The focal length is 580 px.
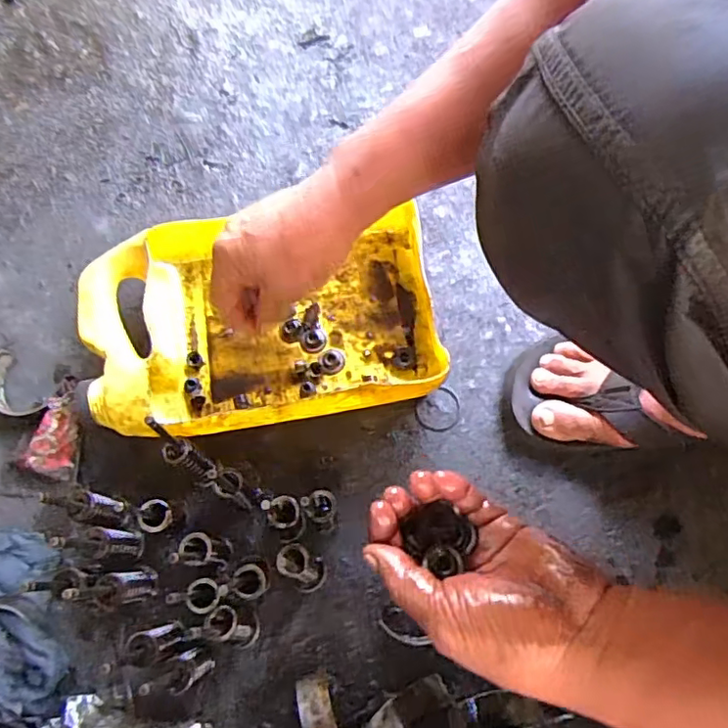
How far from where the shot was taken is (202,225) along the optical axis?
1.638 feet

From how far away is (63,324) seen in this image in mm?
527

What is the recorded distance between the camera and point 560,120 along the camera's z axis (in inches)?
6.34

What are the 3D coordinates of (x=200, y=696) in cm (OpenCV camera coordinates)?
(-12.1, 24.5, 42.5)

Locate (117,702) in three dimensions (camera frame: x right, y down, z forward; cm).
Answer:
(-18.0, 24.7, 42.1)

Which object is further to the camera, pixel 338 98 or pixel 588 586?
pixel 338 98

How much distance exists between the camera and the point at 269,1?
2.165 ft

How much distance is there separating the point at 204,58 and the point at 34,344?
359mm

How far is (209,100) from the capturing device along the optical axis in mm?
611

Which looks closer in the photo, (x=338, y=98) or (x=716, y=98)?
(x=716, y=98)

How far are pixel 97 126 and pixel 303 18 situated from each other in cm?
26.0

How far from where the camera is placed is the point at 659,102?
0.140 meters

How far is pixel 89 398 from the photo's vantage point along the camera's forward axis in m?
0.446

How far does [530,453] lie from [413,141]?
28.1cm

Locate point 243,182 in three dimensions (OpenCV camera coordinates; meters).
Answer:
(-0.122, -0.184, 0.583)

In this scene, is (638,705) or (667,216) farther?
(638,705)

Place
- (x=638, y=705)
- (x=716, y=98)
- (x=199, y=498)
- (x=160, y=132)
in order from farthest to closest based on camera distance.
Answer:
1. (x=160, y=132)
2. (x=199, y=498)
3. (x=638, y=705)
4. (x=716, y=98)

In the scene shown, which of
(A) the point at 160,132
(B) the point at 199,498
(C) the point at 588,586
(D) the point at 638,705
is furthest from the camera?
(A) the point at 160,132

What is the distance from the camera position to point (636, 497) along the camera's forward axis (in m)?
0.466

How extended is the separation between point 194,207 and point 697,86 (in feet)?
1.678

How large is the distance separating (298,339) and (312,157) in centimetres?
21.0

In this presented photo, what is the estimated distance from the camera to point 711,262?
14.4 centimetres

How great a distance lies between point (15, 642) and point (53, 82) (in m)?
0.546
